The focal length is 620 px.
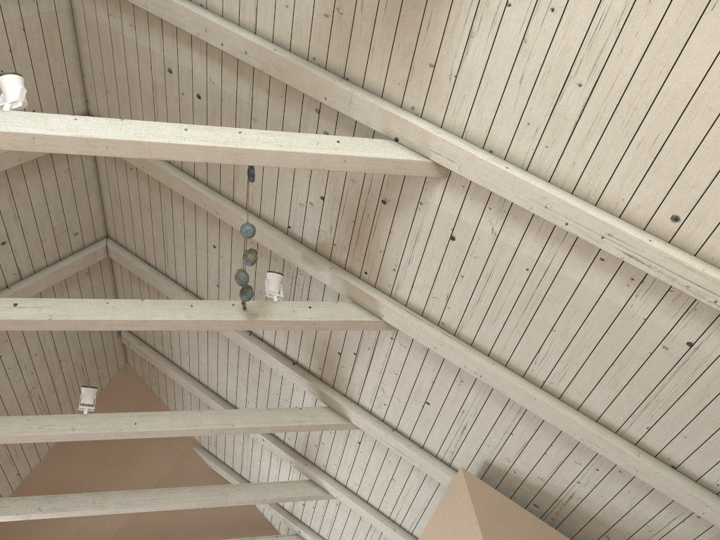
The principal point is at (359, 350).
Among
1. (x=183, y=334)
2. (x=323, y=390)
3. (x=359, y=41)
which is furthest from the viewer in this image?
(x=183, y=334)

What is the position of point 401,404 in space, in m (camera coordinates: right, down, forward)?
(0.15, 0.20, 2.30)

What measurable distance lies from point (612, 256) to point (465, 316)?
0.49m

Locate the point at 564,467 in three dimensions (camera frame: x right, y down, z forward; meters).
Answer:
(0.66, 0.38, 2.00)

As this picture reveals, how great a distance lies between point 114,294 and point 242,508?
1413mm

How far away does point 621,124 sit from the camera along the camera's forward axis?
1.33 meters

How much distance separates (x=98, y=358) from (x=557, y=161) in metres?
2.63

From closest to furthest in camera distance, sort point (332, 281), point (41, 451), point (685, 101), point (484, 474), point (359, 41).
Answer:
point (685, 101) < point (359, 41) < point (332, 281) < point (484, 474) < point (41, 451)

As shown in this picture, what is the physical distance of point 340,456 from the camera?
109 inches

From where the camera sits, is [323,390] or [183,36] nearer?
[183,36]

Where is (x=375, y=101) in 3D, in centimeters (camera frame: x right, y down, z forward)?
(4, -64, 160)

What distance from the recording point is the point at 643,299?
4.99 feet

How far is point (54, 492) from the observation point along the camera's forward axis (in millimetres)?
3365

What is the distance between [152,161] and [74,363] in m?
1.35

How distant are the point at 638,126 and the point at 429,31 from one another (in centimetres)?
52

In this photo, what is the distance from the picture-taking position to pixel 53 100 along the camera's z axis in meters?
2.23

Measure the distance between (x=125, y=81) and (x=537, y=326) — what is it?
5.36 feet

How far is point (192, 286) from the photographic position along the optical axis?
2660 mm

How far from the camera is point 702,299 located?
1398 mm

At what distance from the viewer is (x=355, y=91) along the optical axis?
1.61 meters

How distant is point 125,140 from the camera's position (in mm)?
1415

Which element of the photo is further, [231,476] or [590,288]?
[231,476]

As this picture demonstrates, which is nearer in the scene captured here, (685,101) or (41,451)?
(685,101)
